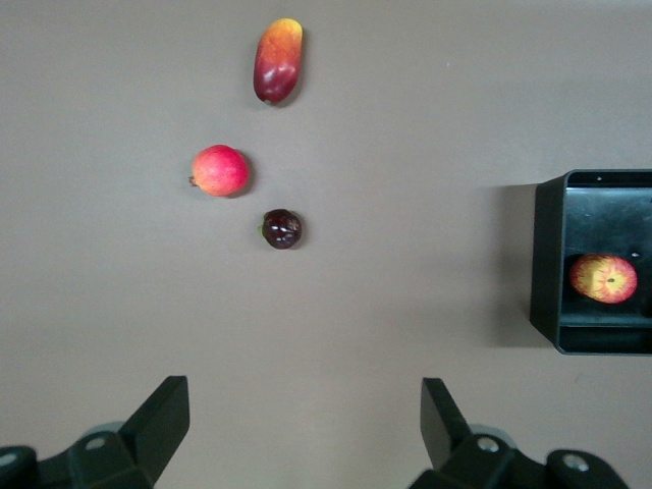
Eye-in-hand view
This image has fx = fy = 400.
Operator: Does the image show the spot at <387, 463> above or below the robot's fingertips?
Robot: The spot at <387, 463> appears below the robot's fingertips in the image.
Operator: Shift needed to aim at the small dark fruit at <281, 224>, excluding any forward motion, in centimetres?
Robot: 6.0 cm left and 6.1 cm up, roughly.
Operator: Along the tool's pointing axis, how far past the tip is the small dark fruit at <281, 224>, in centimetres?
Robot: The small dark fruit at <281, 224> is 42.1 cm ahead.
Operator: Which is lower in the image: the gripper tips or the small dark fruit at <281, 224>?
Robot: In the image, the gripper tips appear lower than the small dark fruit at <281, 224>.
